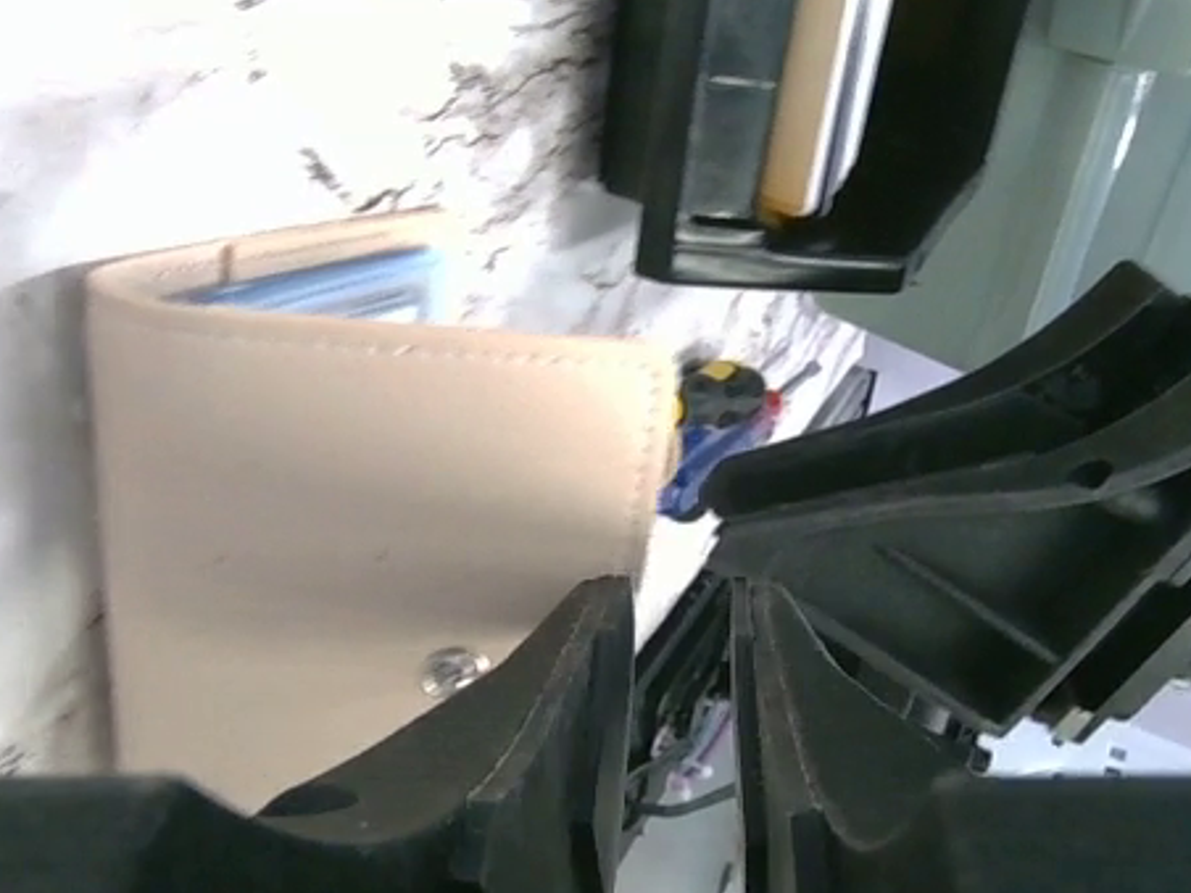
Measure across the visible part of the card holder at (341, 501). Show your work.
True size ≈ 7.4 cm
Edge pixels: (100, 528), (657, 485)
Size in pixels = sqrt((657 - 100)^2 + (528 - 485)^2) = 559 px
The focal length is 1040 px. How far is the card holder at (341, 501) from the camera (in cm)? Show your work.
Distance = focal length * true size / size in pixels = 1040 * 7.4 / 559 = 13.8 cm
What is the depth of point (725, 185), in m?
0.230
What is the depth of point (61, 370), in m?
0.130
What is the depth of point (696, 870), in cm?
82.3
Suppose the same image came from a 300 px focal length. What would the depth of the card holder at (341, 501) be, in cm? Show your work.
Distance = focal length * true size / size in pixels = 300 * 7.4 / 559 = 4.0 cm
